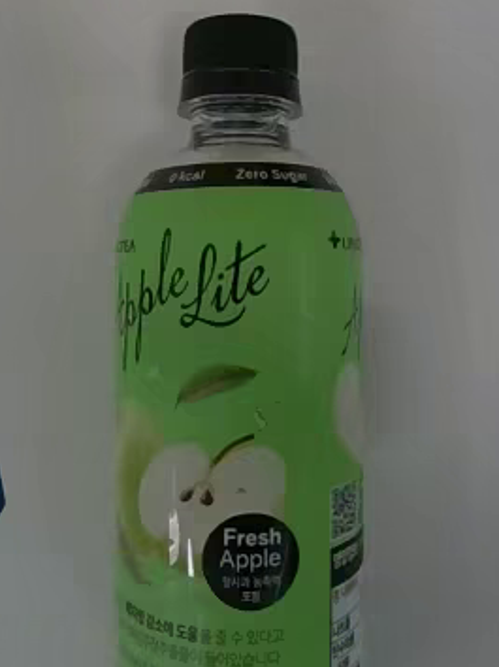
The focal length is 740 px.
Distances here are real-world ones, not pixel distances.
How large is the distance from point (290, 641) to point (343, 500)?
32 millimetres

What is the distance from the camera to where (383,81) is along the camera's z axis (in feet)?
0.723

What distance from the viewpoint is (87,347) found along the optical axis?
0.224 meters

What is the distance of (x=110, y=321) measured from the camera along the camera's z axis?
0.735 feet

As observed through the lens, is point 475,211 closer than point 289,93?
No

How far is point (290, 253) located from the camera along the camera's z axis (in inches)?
6.47

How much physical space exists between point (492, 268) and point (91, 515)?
5.62 inches

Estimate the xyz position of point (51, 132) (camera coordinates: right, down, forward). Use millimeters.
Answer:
(-59, -60, 219)

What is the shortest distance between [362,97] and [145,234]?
92 mm

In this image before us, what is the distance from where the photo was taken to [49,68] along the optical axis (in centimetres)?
21.8

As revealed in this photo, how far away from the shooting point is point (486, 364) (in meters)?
0.227

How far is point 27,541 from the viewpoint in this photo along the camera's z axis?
0.230 meters

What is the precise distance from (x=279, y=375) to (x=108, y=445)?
8.2 cm

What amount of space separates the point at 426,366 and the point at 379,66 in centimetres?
9.3

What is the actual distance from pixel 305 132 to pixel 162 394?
0.321ft

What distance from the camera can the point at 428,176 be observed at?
223 mm

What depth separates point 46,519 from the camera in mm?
229

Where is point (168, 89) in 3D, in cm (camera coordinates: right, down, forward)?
(-2.5, -7.4, 21.9)

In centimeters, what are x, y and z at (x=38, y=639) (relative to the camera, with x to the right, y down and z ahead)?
(-6.3, 9.1, 23.4)

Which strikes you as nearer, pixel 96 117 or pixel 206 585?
pixel 206 585

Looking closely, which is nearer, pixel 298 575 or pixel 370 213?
pixel 298 575
